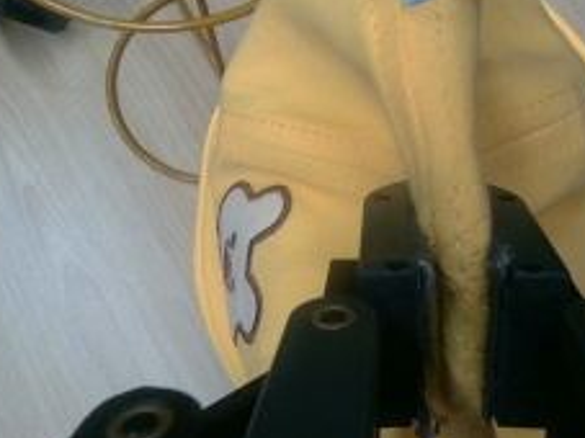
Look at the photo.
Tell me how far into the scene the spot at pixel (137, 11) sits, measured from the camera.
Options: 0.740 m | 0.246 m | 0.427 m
0.427 m
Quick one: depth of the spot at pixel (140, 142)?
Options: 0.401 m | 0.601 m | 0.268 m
0.401 m
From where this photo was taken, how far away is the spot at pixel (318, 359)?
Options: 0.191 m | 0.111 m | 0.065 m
0.065 m
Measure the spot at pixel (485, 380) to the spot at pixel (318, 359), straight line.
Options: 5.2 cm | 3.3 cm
3.3 cm
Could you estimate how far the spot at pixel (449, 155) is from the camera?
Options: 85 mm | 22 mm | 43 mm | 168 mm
85 mm
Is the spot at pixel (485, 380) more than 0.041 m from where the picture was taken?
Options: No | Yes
Yes
